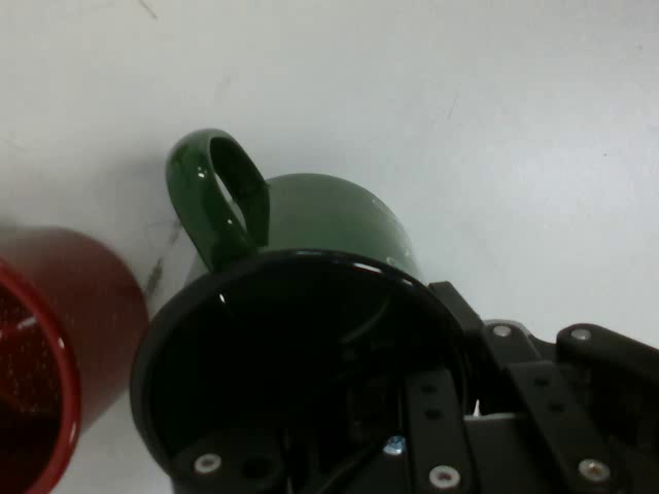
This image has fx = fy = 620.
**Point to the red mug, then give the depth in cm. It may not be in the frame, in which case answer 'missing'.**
x=51, y=341, 19.5 cm

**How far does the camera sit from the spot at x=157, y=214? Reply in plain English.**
Somewhere near 26.7 cm.

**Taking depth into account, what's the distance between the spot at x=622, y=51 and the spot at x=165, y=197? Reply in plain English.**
It's about 19.8 cm.

